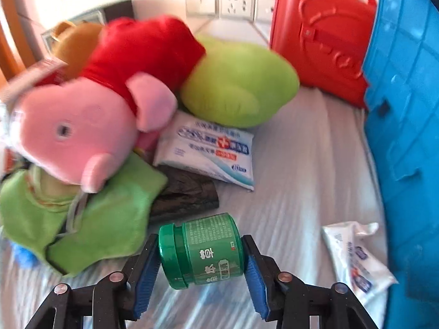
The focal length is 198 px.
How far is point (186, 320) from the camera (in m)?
0.144
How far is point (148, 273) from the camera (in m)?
0.088
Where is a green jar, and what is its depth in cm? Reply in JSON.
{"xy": [205, 250], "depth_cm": 10.0}
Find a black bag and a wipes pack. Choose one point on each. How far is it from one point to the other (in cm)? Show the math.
Black bag: pixel (186, 193), depth ≈ 18.5 cm
Wipes pack: pixel (208, 149), depth ≈ 20.4 cm
Gap in the image plane ≈ 5.1 cm
Depth gap = 20.4 − 18.5 = 1.9 cm
Distance = √(gap in the image plane² + depth gap²) = √(5.1² + 1.9²) = 5.4 cm
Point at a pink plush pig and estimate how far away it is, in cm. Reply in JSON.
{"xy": [78, 136], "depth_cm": 12.6}
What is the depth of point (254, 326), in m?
0.138
